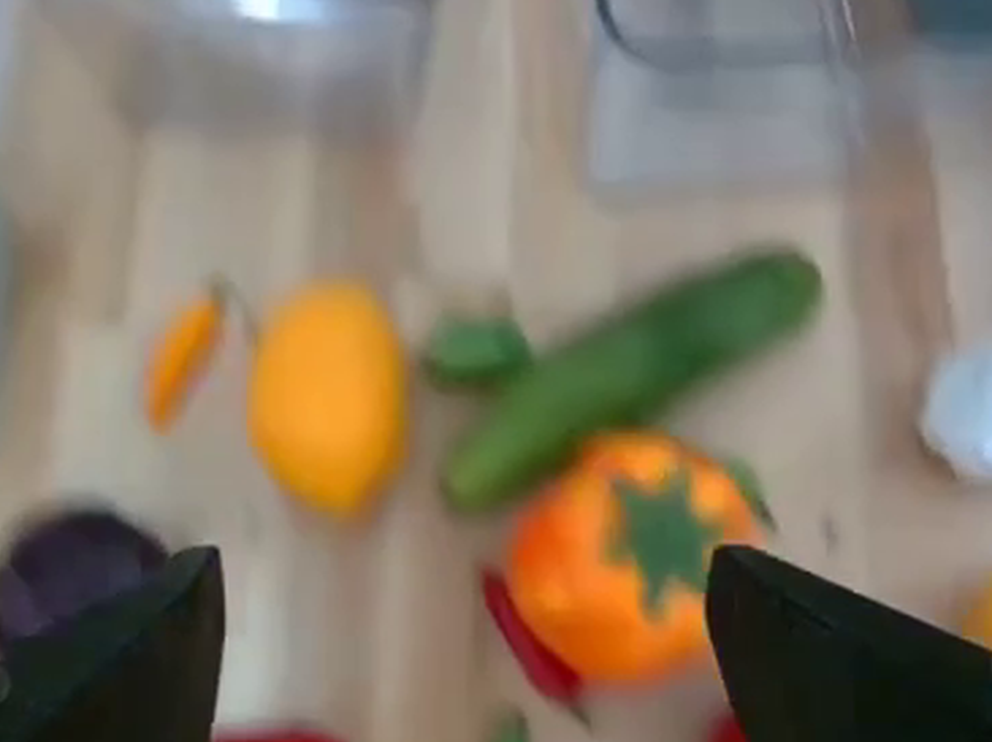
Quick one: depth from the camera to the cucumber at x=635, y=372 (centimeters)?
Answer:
30.7 centimeters
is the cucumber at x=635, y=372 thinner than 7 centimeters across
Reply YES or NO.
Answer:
YES
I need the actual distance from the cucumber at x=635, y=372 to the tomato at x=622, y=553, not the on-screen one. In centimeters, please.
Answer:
7.3 centimeters
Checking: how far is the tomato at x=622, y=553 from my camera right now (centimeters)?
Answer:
26.4 centimeters
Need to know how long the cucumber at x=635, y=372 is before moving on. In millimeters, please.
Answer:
157 millimeters
